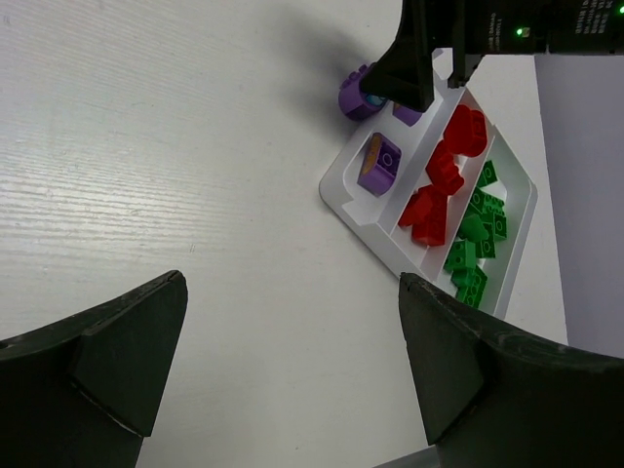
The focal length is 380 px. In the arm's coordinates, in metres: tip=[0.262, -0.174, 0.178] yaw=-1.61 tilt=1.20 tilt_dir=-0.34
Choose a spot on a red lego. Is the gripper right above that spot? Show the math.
Red lego: pixel (443, 171)
Spot straight below the gripper: (162, 299)
Gap right in the picture ≈ 0.306 m
Gap up in the picture ≈ 0.162 m
Picture right, in the arm's axes = (cos(yaw), sin(yaw)) = (cos(-1.61), sin(-1.61)) = (-0.039, -0.999)
Picture up, in the arm's axes = (-sin(yaw), cos(yaw)) = (0.999, -0.039)
Move = gap right * picture right + gap up * picture up = 0.306 * (-0.039, -0.999) + 0.162 * (0.999, -0.039) = (0.150, -0.312) m
New position = tip + move = (0.262, -0.174) + (0.150, -0.312) = (0.412, -0.486) m
Distance to move = sqrt(0.150^2 + (-0.312)^2) = 0.346 m
Lined up (within 0.02 m)? 0.346 >= 0.02, so no
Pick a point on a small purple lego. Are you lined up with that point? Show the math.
Small purple lego: pixel (380, 168)
Spot straight below the gripper: (162, 299)
Gap right in the picture ≈ 0.198 m
Gap up in the picture ≈ 0.139 m
Picture right, in the arm's axes = (cos(yaw), sin(yaw)) = (cos(-1.61), sin(-1.61)) = (-0.039, -0.999)
Picture up, in the arm's axes = (-sin(yaw), cos(yaw)) = (0.999, -0.039)
Move = gap right * picture right + gap up * picture up = 0.198 * (-0.039, -0.999) + 0.139 * (0.999, -0.039) = (0.131, -0.203) m
New position = tip + move = (0.262, -0.174) + (0.131, -0.203) = (0.393, -0.377) m
Distance to move = sqrt(0.131^2 + (-0.203)^2) = 0.242 m
Lined up (within 0.02 m)? 0.242 >= 0.02, so no
